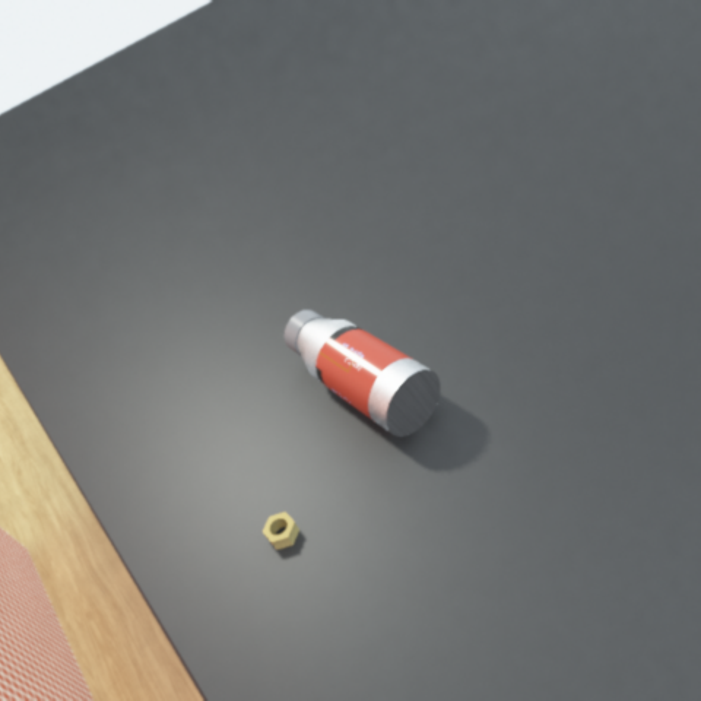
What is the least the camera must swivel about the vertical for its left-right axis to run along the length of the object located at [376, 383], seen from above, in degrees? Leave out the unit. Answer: 50
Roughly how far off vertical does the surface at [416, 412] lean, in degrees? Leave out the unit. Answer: 0
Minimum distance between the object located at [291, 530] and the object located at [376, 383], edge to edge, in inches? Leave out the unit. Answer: 2.8
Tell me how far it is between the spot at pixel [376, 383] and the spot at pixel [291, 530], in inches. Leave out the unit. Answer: 3.6
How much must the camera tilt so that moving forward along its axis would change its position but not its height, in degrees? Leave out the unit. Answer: 42
